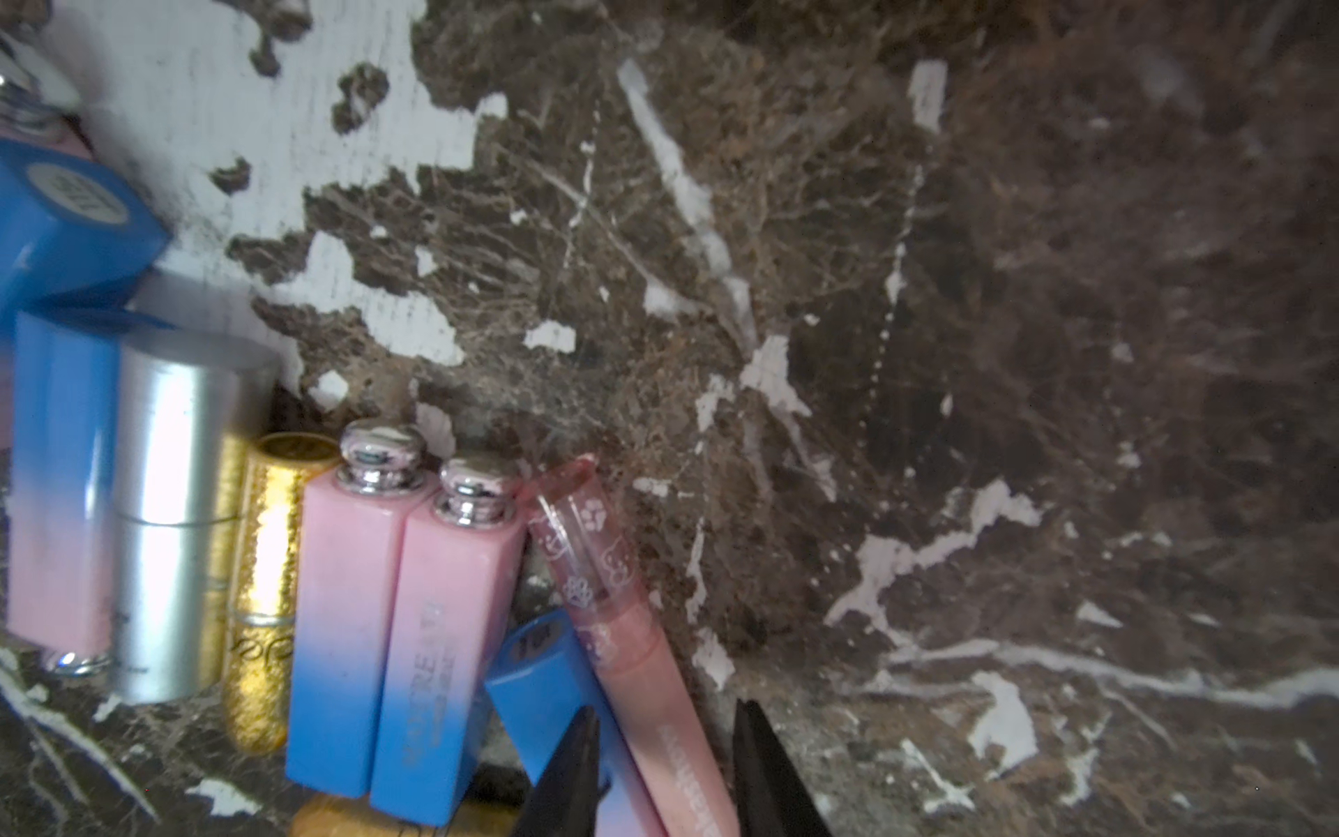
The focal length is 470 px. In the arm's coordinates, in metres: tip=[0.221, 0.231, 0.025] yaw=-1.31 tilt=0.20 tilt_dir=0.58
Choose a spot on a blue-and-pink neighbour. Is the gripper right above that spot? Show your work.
Blue-and-pink neighbour: at (535, 681)
Where the gripper would land: (670, 657)
Error right in the image ~ -0.027 m
Error up in the image ~ -0.002 m
Image right, in the arm's axes = (cos(yaw), sin(yaw)) = (cos(-1.31), sin(-1.31)) = (0.258, -0.966)
Image up, in the arm's axes = (-sin(yaw), cos(yaw)) = (0.966, 0.258)
Move = error right * image right + error up * image up = -0.027 * (0.258, -0.966) + (-0.002) * (0.966, 0.258) = (-0.009, 0.026) m
New position = tip + move = (0.221, 0.231) + (-0.009, 0.026) = (0.212, 0.257) m
Length of the move = sqrt((-0.009)**2 + 0.026**2) = 0.028 m
Lined up (within 0.02 m)? 0.028 >= 0.02, so no
